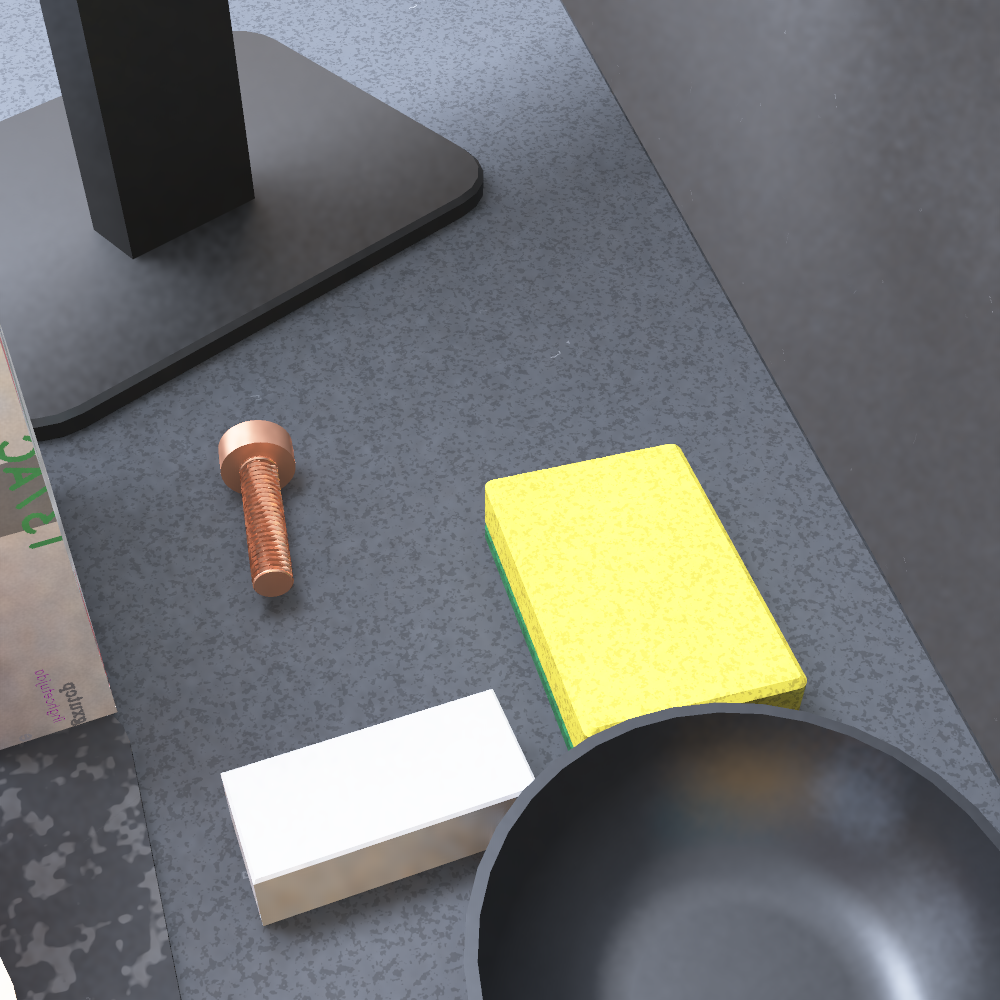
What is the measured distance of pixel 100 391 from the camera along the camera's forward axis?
1.508 ft

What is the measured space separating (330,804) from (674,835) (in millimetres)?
85

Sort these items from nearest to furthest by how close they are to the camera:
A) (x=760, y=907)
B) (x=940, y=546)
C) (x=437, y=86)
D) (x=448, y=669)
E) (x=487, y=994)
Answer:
1. (x=487, y=994)
2. (x=760, y=907)
3. (x=448, y=669)
4. (x=437, y=86)
5. (x=940, y=546)

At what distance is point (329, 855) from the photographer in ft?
1.089

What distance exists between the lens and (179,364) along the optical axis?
47.5cm

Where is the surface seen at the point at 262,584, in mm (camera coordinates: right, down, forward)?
(-67, 24, 401)

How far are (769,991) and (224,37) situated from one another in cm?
35.1

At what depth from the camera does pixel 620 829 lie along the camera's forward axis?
0.346 m

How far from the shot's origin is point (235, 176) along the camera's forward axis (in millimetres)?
522

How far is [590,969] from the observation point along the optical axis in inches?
13.01

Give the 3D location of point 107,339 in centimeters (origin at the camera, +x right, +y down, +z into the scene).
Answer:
(-13.2, -5.4, 47.8)

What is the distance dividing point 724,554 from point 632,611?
34 millimetres

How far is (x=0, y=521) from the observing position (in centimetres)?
32.0

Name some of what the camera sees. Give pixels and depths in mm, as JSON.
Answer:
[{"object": "sponge", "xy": [633, 592], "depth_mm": 385}]

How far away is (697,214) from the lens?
96.6 cm

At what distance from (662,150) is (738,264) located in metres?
0.153

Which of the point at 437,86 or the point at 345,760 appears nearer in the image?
the point at 345,760

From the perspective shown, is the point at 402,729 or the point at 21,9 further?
the point at 21,9
